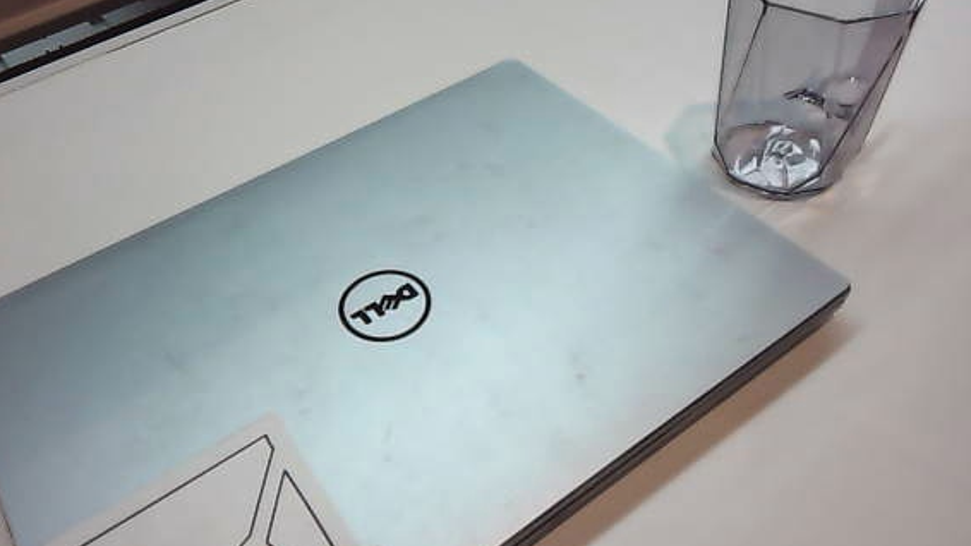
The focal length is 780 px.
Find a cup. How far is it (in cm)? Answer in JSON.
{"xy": [808, 64], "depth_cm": 33.0}
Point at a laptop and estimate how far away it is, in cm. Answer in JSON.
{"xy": [390, 323], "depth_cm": 32.8}
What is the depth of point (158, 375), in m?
0.32
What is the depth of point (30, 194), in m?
0.43
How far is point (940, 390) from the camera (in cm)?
31.2
